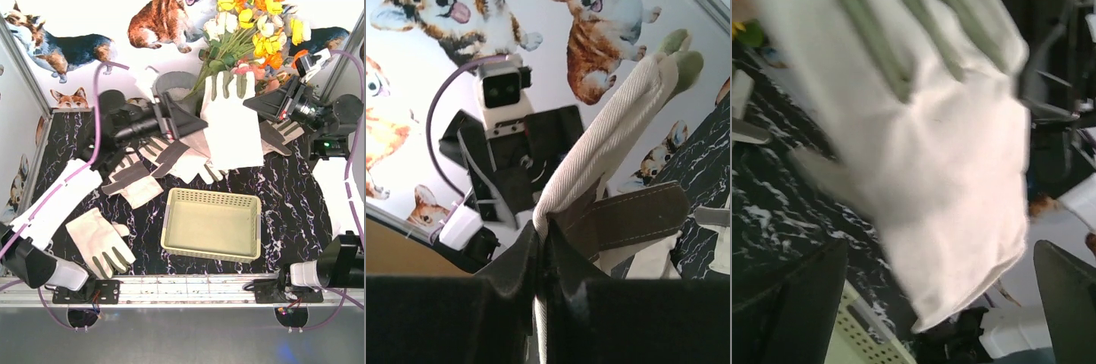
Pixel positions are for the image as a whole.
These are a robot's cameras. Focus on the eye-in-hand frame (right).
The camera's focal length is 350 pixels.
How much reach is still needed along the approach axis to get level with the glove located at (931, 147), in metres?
0.039
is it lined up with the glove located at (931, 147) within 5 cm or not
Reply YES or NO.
YES.
